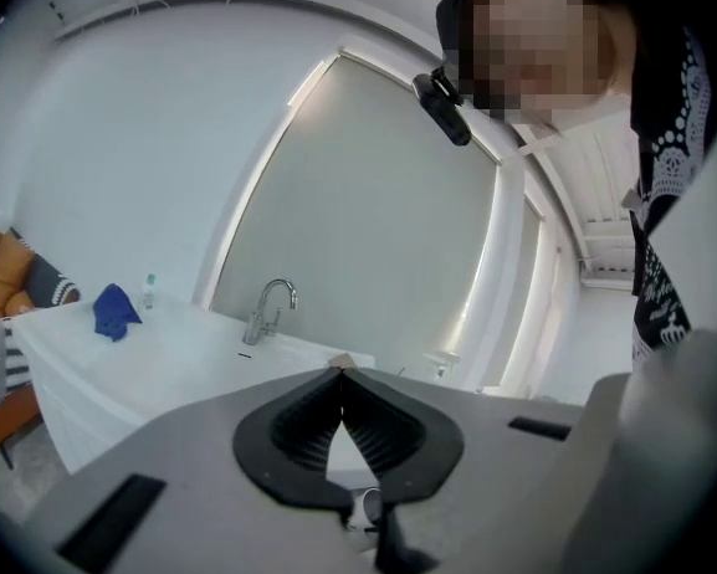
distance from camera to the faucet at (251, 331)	55.6 centimetres
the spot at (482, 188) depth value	125.3 centimetres
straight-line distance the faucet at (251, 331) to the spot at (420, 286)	91.8 centimetres
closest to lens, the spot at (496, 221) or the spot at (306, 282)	The spot at (306, 282)
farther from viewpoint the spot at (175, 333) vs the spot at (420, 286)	The spot at (420, 286)
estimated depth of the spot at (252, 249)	73.8 centimetres
